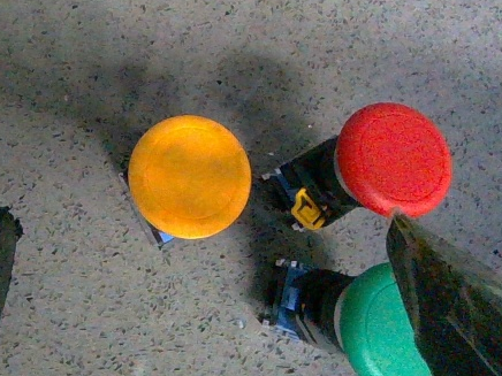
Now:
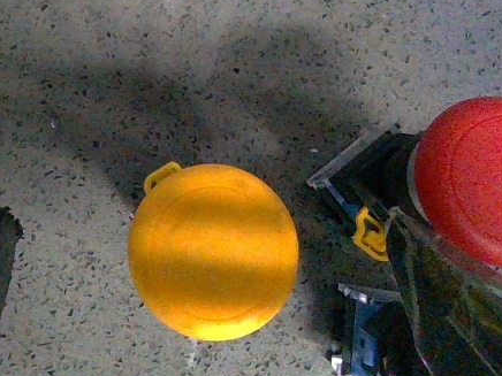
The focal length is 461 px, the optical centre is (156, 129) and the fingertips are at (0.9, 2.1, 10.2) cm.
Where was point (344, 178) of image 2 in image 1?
[291, 165]
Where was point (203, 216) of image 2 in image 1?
[186, 148]
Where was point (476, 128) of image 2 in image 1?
[378, 120]
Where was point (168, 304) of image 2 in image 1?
[155, 203]
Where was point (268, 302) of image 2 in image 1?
[221, 215]
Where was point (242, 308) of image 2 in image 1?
[206, 214]
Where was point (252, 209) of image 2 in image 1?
[222, 148]
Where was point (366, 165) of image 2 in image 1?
[309, 155]
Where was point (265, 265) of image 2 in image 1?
[226, 187]
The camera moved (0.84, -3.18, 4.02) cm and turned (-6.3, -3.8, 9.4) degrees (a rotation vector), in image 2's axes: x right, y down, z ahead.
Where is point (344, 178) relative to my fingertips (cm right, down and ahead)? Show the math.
In image 1: (291, 165)
Lens distortion: small
With the camera's turn undone = (291, 165) rotated by (6.3, 3.8, -9.4) degrees = (325, 89)
Parallax in y = 89 − 178 = -89 px
Pixels from centre = 89 − 129 = -40 px
Depth = (focal length × move down − pixels from centre × move ahead) / parallax = (461 × (-3.18) − (-40) × 4.02) / (-89) = (-1465.98 − (-160.8)) / (-89) = -1305.18 / (-89) = 14.7 cm
Right of the camera = (x − centre x) × depth / focal length = (344 − 156) × 14.7 / 461 = 6.0 cm
Down from the camera = (y − centre y) × depth / focal length = (178 − 129) × 14.7 / 461 = 1.6 cm
Offset = (right, down, depth) − fingertips = (6.0, 1.6, 14.7) − (0.9, 2.1, 10.2) = (5.1, -0.5, 4.5) cm
Between the fingers? no
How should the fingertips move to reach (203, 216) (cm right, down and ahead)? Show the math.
In image 1: (186, 148)
Lens distortion: small
With the camera's turn undone = (186, 148) rotated by (6.3, 3.8, -9.4) degrees = (215, 90)
Parallax in y = 90 − 216 = -126 px
Pixels from centre = 90 − 129 = -39 px
Depth = (focal length × move down − pixels from centre × move ahead) / parallax = (461 × (-3.18) − (-39) × 4.02) / (-126) = (-1465.98 − (-156.78)) / (-126) = -1309.2 / (-126) = 10.4 cm
Right of the camera = (x − centre x) × depth / focal length = (203 − 156) × 10.4 / 461 = 1.1 cm
Down from the camera = (y − centre y) × depth / focal length = (216 − 129) × 10.4 / 461 = 2.0 cm
Offset = (right, down, depth) − fingertips = (1.1, 2.0, 10.4) − (0.9, 2.1, 10.2) = (0.2, -0.1, 0.2) cm
Between the fingers? yes
